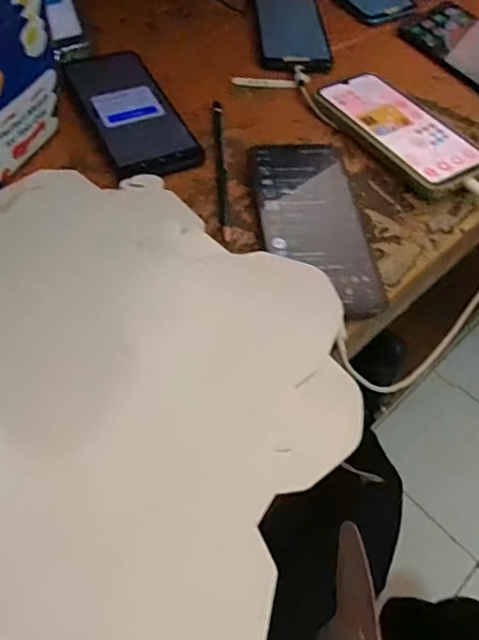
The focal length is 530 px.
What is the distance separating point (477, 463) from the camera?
1199mm

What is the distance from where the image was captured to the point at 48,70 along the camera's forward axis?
0.392 m

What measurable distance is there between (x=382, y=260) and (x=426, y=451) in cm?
99.6

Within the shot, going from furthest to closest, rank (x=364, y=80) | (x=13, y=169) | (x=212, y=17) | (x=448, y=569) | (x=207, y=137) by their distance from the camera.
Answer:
(x=448, y=569), (x=212, y=17), (x=364, y=80), (x=207, y=137), (x=13, y=169)

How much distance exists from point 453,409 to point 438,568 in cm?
35.4

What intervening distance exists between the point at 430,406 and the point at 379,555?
81.8 cm

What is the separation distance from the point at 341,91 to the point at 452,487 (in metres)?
1.007

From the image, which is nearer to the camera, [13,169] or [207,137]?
[13,169]

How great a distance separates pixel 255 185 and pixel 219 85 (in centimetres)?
14.4

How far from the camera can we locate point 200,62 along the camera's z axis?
1.702ft

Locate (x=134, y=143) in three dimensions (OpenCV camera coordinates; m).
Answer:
(-0.089, -0.150, 0.434)

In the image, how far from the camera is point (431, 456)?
125.7cm

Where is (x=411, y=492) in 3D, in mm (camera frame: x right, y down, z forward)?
(398, 399, 1257)

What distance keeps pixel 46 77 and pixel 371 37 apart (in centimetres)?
36.5

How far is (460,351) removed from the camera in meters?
1.432

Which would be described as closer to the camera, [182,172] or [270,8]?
[182,172]

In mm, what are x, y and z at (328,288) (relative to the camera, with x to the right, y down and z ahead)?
(56, -20, 335)

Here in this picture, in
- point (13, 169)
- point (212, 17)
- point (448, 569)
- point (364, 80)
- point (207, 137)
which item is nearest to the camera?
point (13, 169)

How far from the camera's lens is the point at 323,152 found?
0.440 m

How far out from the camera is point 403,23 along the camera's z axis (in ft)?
1.932

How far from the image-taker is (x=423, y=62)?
55.2 centimetres

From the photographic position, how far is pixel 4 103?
0.359 meters

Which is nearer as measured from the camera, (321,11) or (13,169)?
(13,169)
